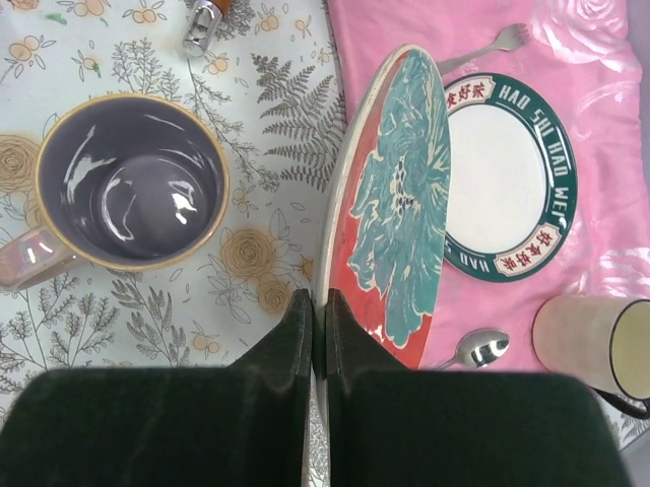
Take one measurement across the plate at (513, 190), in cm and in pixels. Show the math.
Physical span ~ 19.7 cm
Edges: (510, 77), (510, 280)
Apparent span = 280 - 77 = 203 px
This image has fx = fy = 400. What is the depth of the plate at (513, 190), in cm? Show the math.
Depth = focal length * physical span / apparent span = 400 * 19.7 / 203 = 38.8 cm
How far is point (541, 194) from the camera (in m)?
0.411
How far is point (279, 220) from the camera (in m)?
0.330
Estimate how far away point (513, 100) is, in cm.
39.5
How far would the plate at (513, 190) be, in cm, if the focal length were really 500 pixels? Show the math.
Depth = focal length * physical span / apparent span = 500 * 19.7 / 203 = 48.5 cm
